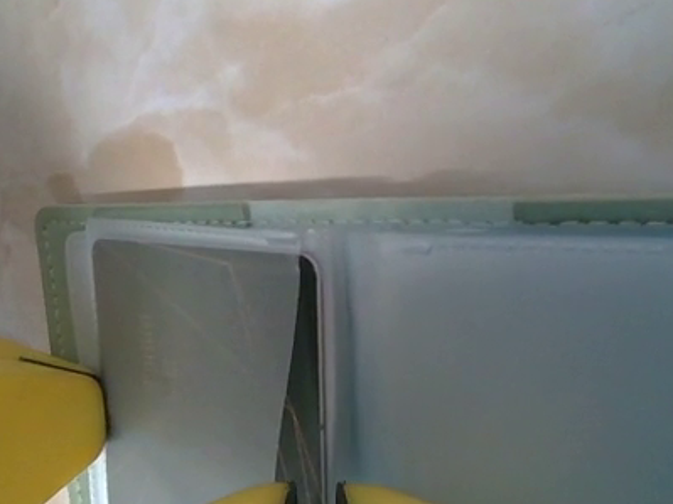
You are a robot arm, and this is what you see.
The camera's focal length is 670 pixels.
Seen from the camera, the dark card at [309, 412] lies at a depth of 108 millimeters.
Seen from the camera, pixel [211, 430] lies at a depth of 120 millimeters.
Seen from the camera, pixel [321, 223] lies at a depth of 103 millimeters.
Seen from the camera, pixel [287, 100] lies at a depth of 102 millimeters.
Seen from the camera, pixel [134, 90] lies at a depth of 119 millimeters.
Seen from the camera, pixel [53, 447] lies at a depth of 117 millimeters.
